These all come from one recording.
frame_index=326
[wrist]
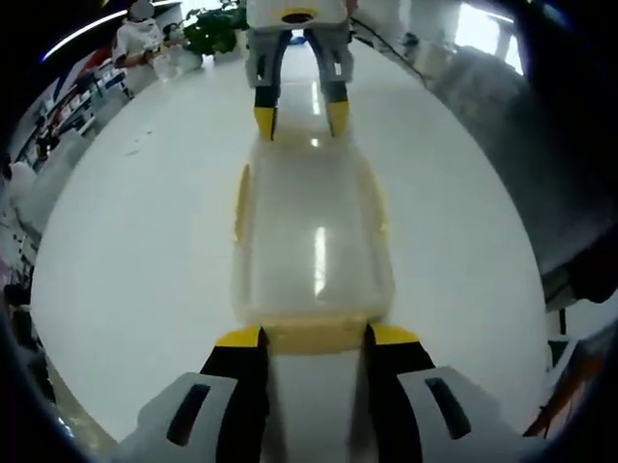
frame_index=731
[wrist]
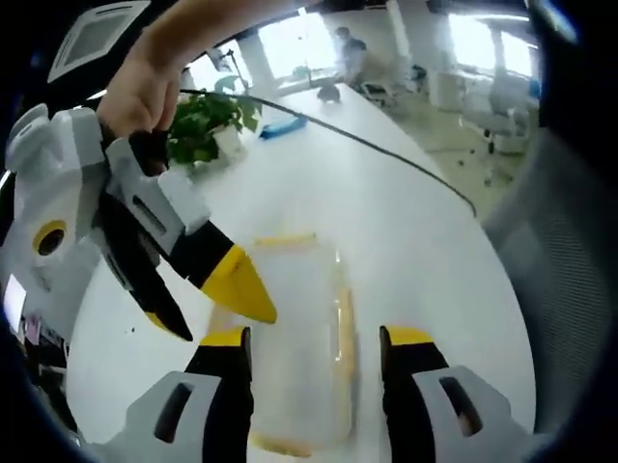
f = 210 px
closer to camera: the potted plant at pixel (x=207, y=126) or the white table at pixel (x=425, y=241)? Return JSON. {"value": "white table"}
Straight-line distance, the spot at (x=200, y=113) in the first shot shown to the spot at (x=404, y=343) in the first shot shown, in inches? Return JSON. {"value_in": 16.0}
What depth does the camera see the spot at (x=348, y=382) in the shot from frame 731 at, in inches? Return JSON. {"value_in": 5.9}
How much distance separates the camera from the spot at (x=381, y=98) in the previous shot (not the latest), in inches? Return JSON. {"value_in": 10.9}
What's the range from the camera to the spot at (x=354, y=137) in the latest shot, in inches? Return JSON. {"value_in": 19.3}
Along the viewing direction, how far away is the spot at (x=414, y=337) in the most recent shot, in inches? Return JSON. {"value_in": 3.0}
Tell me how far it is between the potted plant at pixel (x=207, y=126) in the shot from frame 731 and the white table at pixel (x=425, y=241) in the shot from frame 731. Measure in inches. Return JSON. {"value_in": 23.8}
